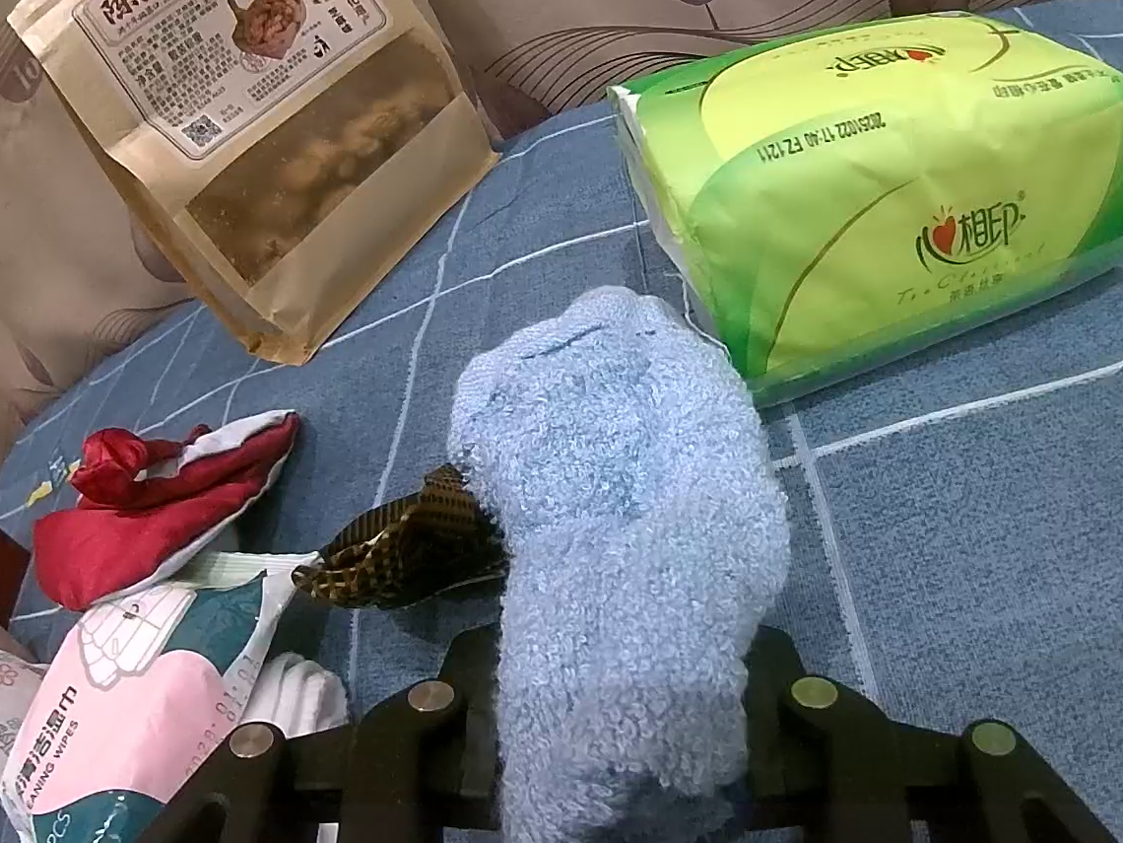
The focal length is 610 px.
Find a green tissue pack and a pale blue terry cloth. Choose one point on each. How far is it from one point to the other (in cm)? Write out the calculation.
Green tissue pack: at (869, 192), depth ~ 11.1 cm
Pale blue terry cloth: at (606, 433), depth ~ 10.6 cm
Gap across the image ~ 7.3 cm
Depth gap = 11.1 - 10.6 = 0.5 cm
Total distance = sqrt(gap across the image**2 + depth gap**2) = sqrt(7.3**2 + 0.5**2) = 7.3 cm
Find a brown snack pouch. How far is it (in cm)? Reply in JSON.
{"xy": [244, 68], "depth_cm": 20.4}
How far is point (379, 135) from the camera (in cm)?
26.3
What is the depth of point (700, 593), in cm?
8.3
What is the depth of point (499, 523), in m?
0.107
